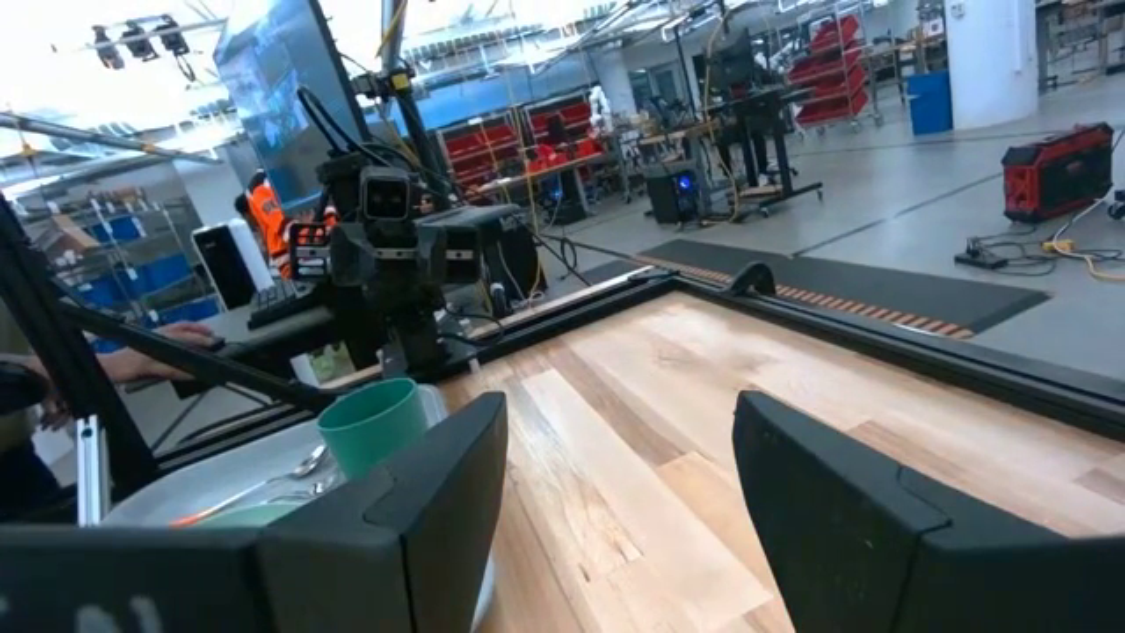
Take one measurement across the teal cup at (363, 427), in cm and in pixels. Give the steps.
Real span ≈ 7.8 cm
Edges: (330, 450), (419, 391)
Span in pixels = √((419 - 330)² + (450 - 391)²) = 107 px
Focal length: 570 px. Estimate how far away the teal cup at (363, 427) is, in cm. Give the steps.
Depth = focal length × real span / span in pixels = 570 × 7.8 / 107 = 41.6 cm
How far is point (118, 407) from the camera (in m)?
0.667
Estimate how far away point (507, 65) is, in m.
5.160
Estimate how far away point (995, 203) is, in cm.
397.8
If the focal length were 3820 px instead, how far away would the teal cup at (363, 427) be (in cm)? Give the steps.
Depth = focal length × real span / span in pixels = 3820 × 7.8 / 107 = 278.5 cm
